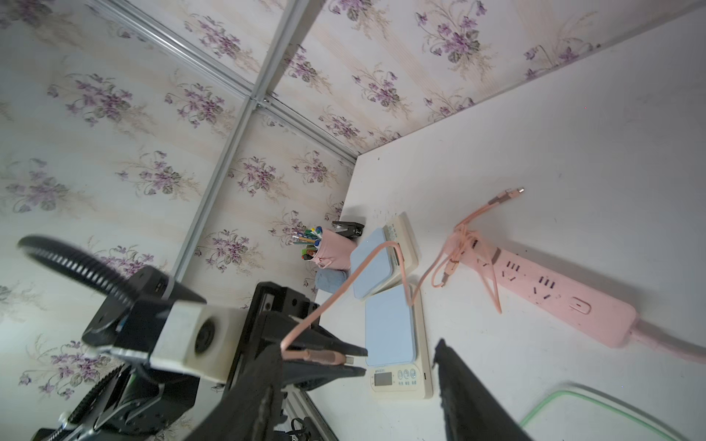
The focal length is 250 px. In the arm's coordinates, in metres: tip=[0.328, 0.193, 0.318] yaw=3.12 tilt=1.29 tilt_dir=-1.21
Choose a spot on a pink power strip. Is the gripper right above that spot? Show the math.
Pink power strip: at (604, 317)
Where the gripper would land: (601, 396)
Offset right in the picture ≈ 0.037 m
Offset up in the picture ≈ 0.060 m
Picture right, in the arm's axes = (cos(yaw), sin(yaw)) = (cos(3.12), sin(3.12)) = (-1.000, 0.022)
Picture up, in the arm's axes = (-sin(yaw), cos(yaw)) = (-0.022, -1.000)
Move = offset right × picture right + offset up × picture up = 0.037 × (-1.000, 0.022) + 0.060 × (-0.022, -1.000) = (-0.038, -0.059) m
Target = tip + move = (0.328, 0.193) + (-0.038, -0.059) = (0.290, 0.134) m
Length of the move = √((-0.038)² + (-0.059)²) = 0.070 m
Lined up (within 0.02 m)? 0.070 ≥ 0.02, so no
